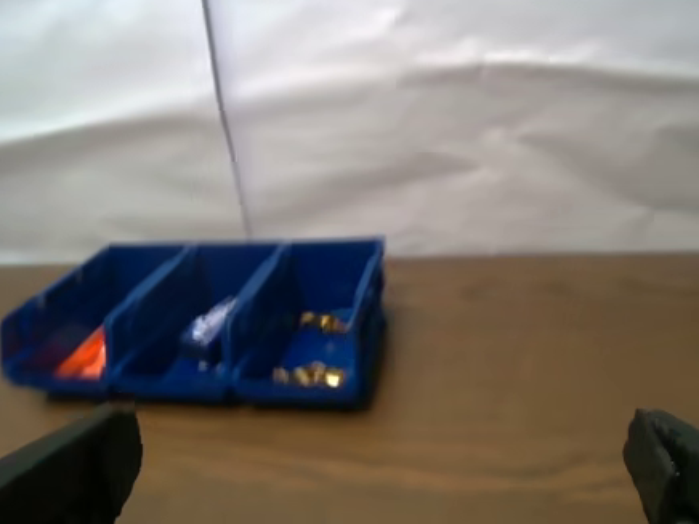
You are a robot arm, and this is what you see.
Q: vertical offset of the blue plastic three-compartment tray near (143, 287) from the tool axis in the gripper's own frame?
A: down by 164 millimetres
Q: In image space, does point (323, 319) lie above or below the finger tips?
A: above
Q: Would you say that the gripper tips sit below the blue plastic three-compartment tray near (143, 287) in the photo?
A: yes
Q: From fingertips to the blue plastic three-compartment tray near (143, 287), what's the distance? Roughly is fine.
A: 402 millimetres
